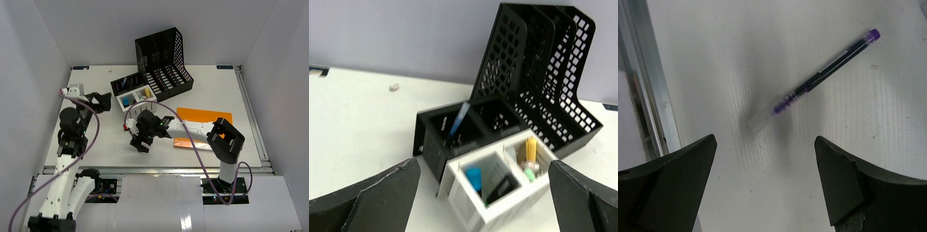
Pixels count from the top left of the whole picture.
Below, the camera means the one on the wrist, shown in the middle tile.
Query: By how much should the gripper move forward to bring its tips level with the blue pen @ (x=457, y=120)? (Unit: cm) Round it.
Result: 22 cm
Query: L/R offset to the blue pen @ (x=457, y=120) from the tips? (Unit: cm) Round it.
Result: 6 cm to the left
